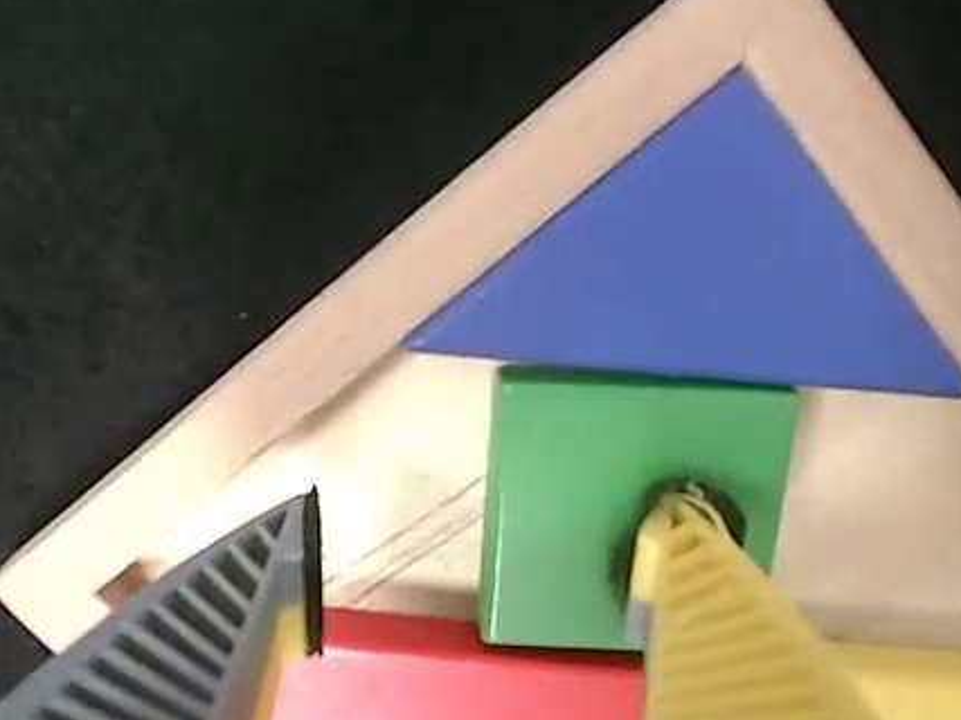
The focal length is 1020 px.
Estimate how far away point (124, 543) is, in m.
0.131
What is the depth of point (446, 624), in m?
0.139
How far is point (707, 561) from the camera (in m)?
0.110
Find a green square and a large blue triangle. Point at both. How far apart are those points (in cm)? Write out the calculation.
Green square: at (581, 442), depth: about 12.4 cm
Large blue triangle: at (712, 259), depth: about 11.6 cm
Gap across the image: about 2.5 cm
Depth gap = 12.4 - 11.6 = 0.8 cm
Distance = sqrt(gap across the image^2 + depth gap^2) = sqrt(2.5^2 + 0.8^2) = 2.6 cm
